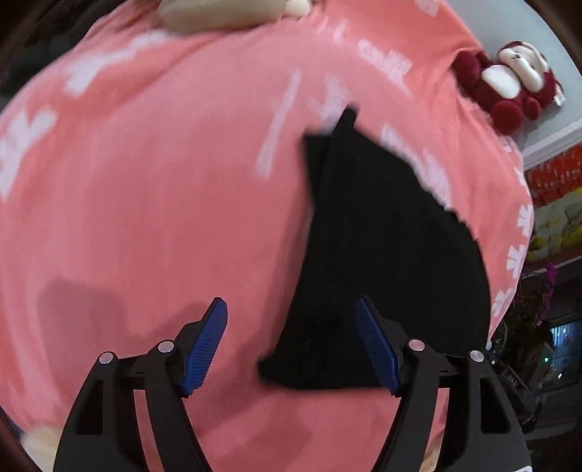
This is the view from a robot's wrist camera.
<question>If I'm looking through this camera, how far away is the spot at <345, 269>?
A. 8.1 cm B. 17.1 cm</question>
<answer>B.</answer>
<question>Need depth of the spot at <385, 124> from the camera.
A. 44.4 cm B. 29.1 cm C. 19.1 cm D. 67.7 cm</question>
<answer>B.</answer>
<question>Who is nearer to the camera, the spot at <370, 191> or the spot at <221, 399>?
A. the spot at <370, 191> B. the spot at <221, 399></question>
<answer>B.</answer>
